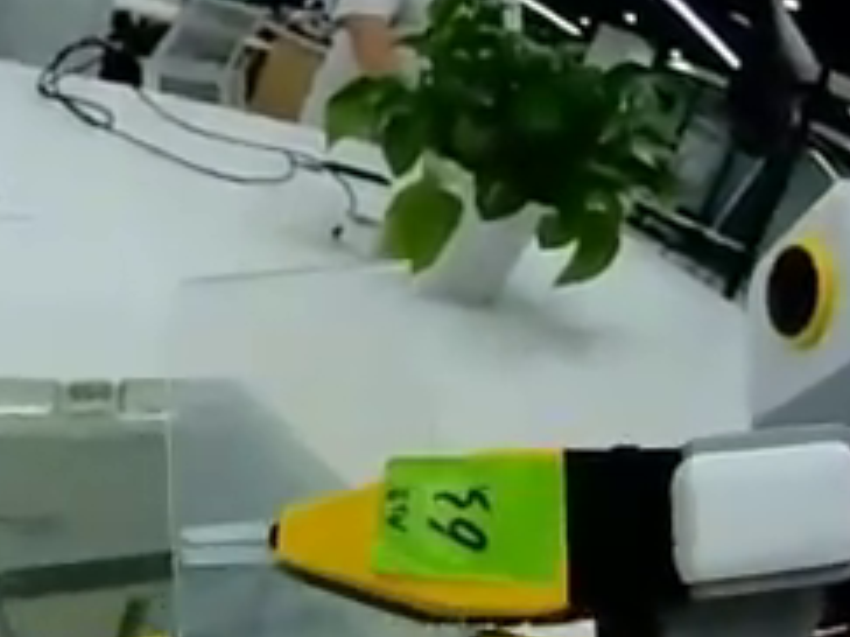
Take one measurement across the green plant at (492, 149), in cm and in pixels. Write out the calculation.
True size ≈ 28.8 cm
Endpoints: (355, 83), (623, 212)
Size in pixels = √((623 - 355)² + (212 - 83)²) = 297 px
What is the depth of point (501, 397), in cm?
57.2
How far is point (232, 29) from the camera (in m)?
2.955
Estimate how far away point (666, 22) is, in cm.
496.5
